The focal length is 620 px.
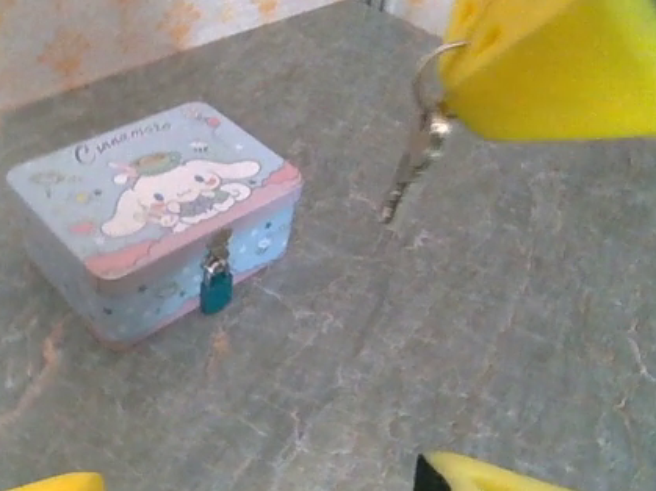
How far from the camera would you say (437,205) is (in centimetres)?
57.8

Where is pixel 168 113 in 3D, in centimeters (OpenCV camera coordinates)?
(-12.5, -10.4, 47.4)

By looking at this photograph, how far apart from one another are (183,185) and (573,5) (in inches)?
13.77

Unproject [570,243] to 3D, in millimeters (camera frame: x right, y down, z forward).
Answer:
(213, -2, 574)

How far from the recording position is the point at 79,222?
0.372 meters

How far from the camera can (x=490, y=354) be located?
46.1 cm

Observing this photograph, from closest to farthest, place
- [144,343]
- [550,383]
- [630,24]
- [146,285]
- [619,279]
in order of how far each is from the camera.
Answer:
[630,24] < [146,285] < [144,343] < [550,383] < [619,279]

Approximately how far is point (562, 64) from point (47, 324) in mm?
384

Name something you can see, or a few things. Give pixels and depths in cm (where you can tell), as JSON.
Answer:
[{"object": "tin", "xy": [155, 210], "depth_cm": 39.3}, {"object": "key", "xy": [412, 179]}]

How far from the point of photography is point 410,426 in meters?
0.402

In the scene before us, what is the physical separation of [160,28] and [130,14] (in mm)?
45

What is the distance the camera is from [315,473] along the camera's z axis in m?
0.365

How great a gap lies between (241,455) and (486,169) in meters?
0.397

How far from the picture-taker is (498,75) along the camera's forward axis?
0.357 feet

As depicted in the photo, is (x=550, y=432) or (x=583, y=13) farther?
(x=550, y=432)

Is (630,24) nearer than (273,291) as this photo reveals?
Yes

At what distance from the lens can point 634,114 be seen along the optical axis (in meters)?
0.106

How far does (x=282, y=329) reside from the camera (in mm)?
439
